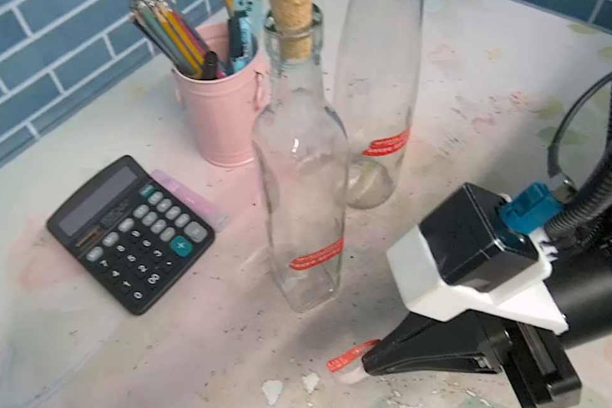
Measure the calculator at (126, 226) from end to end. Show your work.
Real size ≈ 14.7 cm
Edges: (84, 185), (178, 278)
Apparent size = sqrt((178 - 84)^2 + (278 - 185)^2) = 132 px
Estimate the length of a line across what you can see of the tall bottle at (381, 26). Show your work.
Real size ≈ 5.8 cm
Edges: (344, 23), (421, 30)
Apparent size = sqrt((421 - 344)^2 + (30 - 23)^2) = 77 px
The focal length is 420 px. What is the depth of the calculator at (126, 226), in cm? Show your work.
Distance = focal length * real size / apparent size = 420 * 14.7 / 132 = 46.8 cm
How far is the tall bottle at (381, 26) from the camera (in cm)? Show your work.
Distance = focal length * real size / apparent size = 420 * 5.8 / 77 = 31.6 cm
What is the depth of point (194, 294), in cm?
43.5
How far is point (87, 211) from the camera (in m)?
0.455
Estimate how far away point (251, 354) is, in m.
0.397
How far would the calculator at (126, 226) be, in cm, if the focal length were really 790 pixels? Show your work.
Distance = focal length * real size / apparent size = 790 * 14.7 / 132 = 88.0 cm
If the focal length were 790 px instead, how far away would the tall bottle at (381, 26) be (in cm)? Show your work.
Distance = focal length * real size / apparent size = 790 * 5.8 / 77 = 59.5 cm
